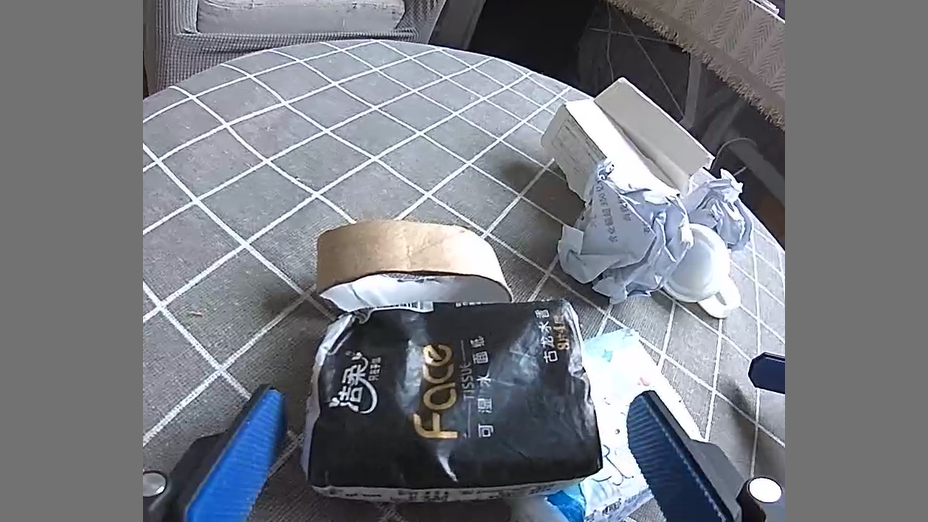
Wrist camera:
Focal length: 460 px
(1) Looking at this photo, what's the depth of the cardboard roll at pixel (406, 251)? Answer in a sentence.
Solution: It's roughly 0.137m from the lens.
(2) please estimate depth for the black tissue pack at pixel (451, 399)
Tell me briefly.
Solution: About 0.106m from the camera.
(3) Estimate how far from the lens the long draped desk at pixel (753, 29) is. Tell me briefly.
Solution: Somewhere near 0.659m.
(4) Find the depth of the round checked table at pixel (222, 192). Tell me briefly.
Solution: Depth: 0.165m.
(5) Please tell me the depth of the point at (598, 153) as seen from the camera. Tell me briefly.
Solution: Somewhere near 0.222m.
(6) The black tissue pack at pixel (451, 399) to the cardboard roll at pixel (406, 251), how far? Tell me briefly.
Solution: 0.049m
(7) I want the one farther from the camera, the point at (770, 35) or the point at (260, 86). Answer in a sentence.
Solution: It's the point at (770, 35).
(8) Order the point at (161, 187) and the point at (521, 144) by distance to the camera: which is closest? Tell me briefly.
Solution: Closer: the point at (161, 187)
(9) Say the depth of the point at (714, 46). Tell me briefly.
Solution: Maybe 0.746m.
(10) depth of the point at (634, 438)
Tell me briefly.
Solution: Somewhere near 0.106m.
